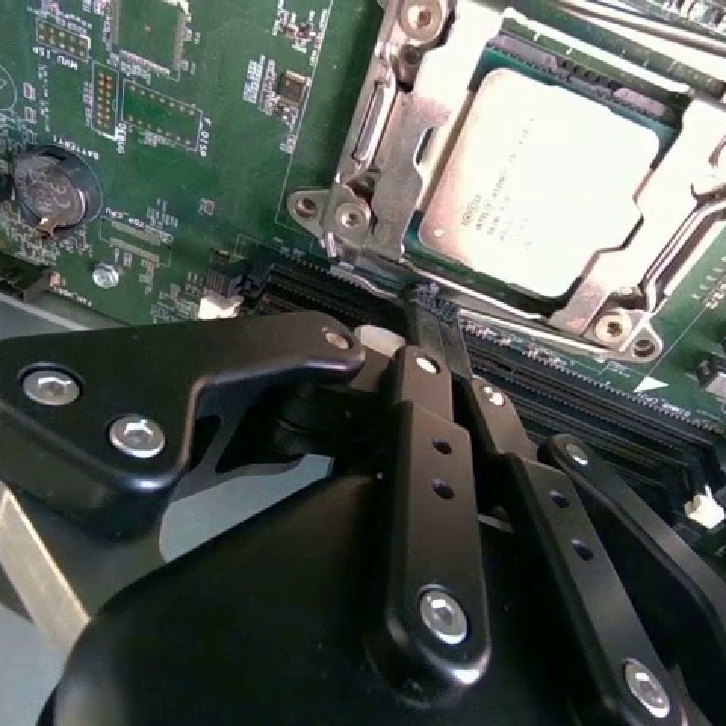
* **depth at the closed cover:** 0.12 metres
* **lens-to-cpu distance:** 0.13 metres
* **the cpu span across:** 0.04 metres
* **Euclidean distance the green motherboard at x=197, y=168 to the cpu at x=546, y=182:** 0.09 metres
